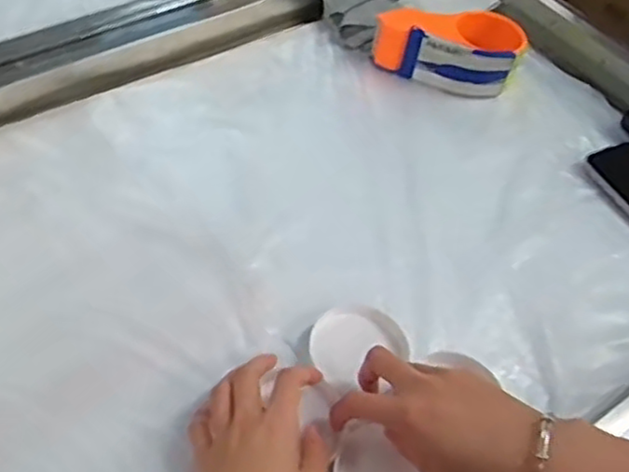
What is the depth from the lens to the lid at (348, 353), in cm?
55.9
